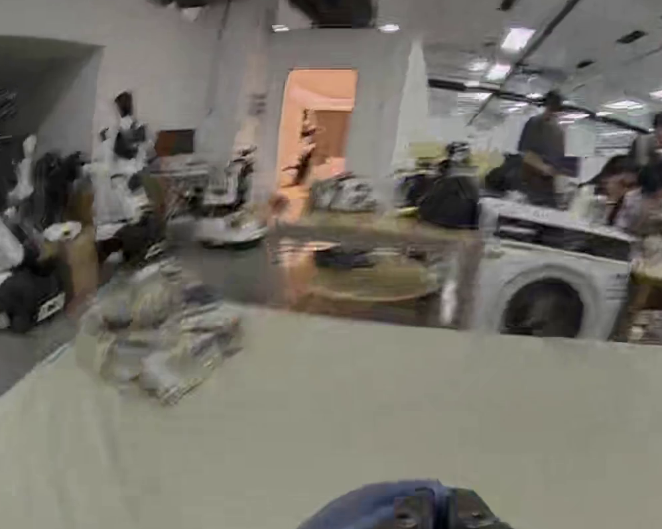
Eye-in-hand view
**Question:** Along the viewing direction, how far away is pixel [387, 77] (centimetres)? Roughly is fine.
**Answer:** approximately 558 cm

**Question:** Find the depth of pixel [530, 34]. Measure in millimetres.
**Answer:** approximately 5178 mm

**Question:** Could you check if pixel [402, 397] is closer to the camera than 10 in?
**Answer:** nope

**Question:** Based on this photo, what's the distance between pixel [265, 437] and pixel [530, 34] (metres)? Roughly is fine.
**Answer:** approximately 7.13 m

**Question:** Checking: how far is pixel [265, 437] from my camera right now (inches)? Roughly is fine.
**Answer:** approximately 21 in

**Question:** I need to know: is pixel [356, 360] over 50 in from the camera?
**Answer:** nope

